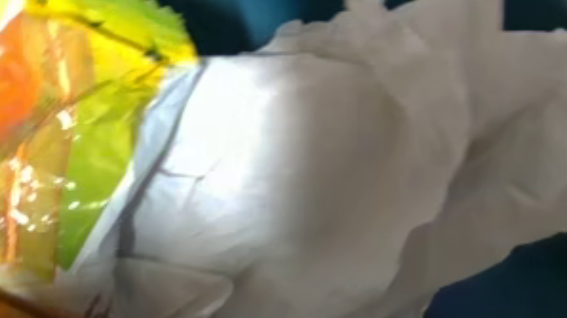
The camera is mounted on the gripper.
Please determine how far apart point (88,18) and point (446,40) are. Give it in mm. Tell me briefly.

The segment joining point (88,18) and point (446,40) has a length of 53mm.

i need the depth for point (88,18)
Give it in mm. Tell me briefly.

From the viewpoint of this photo, point (88,18) is 95mm away.

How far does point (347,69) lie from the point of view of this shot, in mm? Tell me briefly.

From where the picture was taken, point (347,69) is about 90mm away.

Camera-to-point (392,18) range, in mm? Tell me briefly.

From where the picture was taken, point (392,18) is about 93mm away.

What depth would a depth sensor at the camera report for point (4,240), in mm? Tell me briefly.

From the lens, point (4,240) is about 88mm away.

